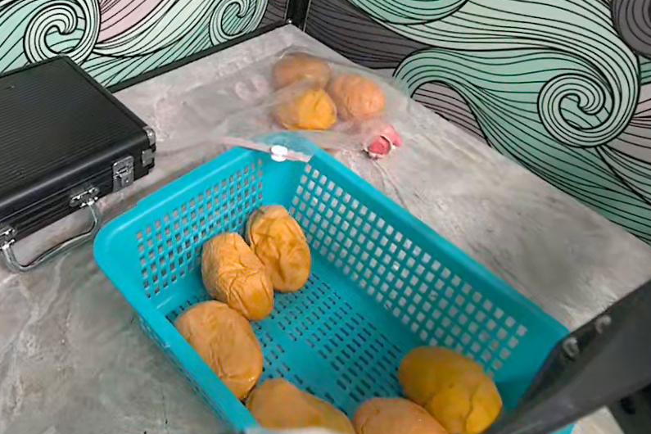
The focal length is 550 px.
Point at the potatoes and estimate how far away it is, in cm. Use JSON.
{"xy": [240, 276], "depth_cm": 52.4}
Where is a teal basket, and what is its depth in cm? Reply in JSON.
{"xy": [422, 267], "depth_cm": 52.6}
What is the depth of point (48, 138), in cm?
60.8
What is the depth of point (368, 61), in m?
0.980
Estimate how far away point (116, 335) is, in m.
0.518
